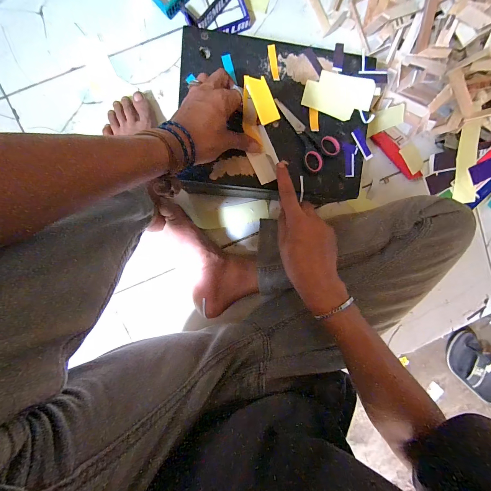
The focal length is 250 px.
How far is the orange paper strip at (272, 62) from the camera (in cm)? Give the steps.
Edge pixels: (270, 44), (276, 81)
True size across the view ~ 5.1 cm
Apparent size = sqrt((276 - 270)**2 + (81 - 44)**2) = 37 px
Distance from the camera = focal length * true size / apparent size = 250 * 5.1 / 37 = 34.5 cm
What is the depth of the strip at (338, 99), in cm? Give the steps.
Edge pixels: (304, 89), (372, 102)
True size across the view ~ 9.9 cm
Apparent size = sqrt((372 - 304)**2 + (102 - 89)**2) = 69 px
Distance from the camera = focal length * true size / apparent size = 250 * 9.9 / 69 = 35.9 cm
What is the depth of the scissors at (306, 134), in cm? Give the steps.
Edge pixels: (277, 98), (313, 174)
True size across the view ~ 11.9 cm
Apparent size = sqrt((313 - 277)**2 + (174 - 98)**2) = 84 px
Distance from the camera = focal length * true size / apparent size = 250 * 11.9 / 84 = 35.4 cm
